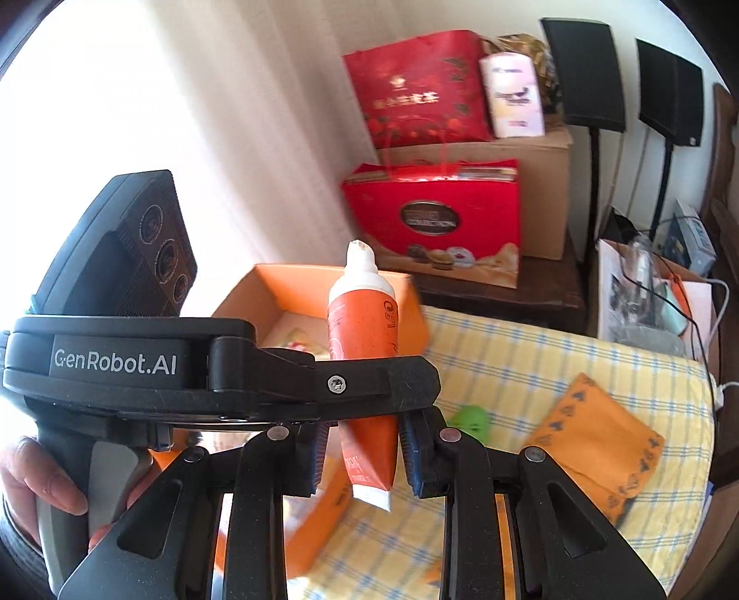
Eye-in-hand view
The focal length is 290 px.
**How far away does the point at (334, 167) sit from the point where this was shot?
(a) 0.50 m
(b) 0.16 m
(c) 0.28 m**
a

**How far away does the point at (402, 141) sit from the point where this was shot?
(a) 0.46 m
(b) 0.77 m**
a

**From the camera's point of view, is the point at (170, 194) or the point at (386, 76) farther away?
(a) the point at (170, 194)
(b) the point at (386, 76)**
b

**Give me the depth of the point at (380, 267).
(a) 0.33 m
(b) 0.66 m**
b

